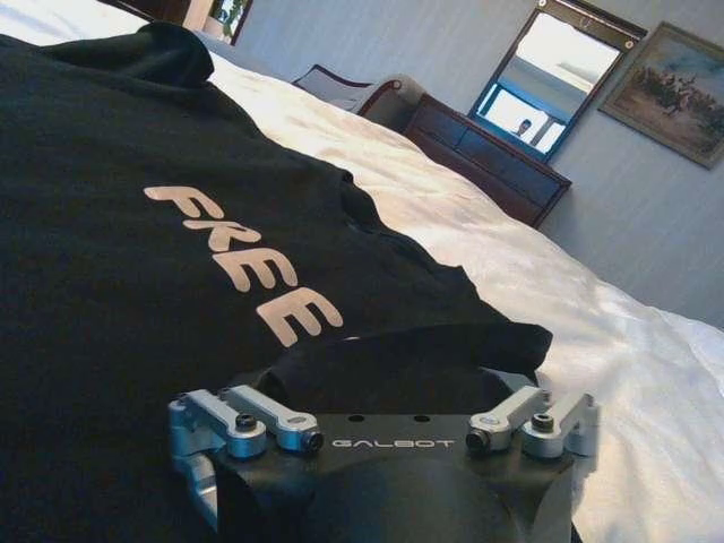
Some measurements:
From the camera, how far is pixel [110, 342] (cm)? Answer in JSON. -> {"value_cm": 17.3}
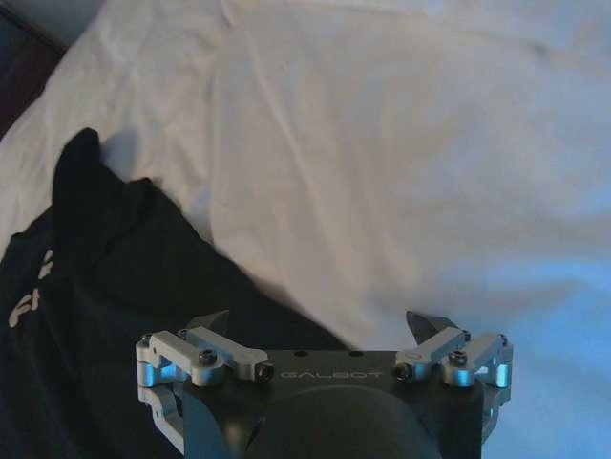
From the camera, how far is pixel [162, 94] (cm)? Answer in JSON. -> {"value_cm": 57.9}
